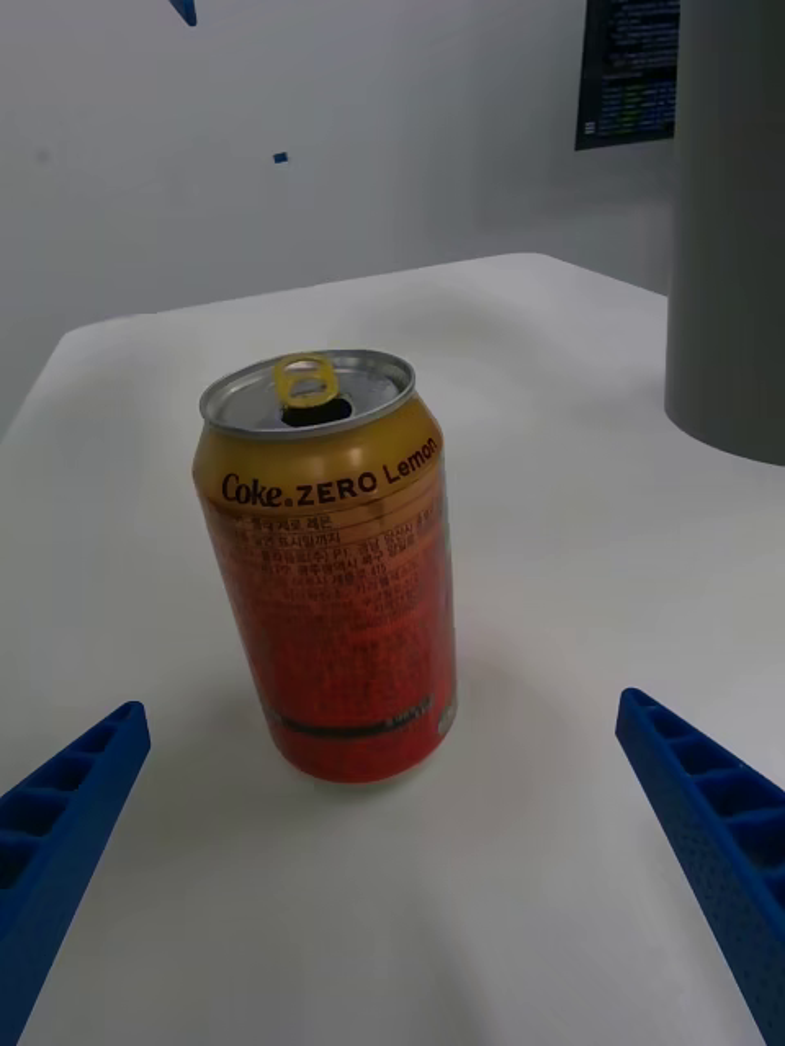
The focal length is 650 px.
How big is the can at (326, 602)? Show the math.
Real size ≈ 12.4 cm
Edge pixels: (311, 355), (338, 779)
Apparent size = √((338 − 311)² + (779 − 355)²) = 425 px
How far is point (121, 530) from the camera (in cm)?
33.9
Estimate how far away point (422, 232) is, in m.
1.40
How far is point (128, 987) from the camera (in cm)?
15.5
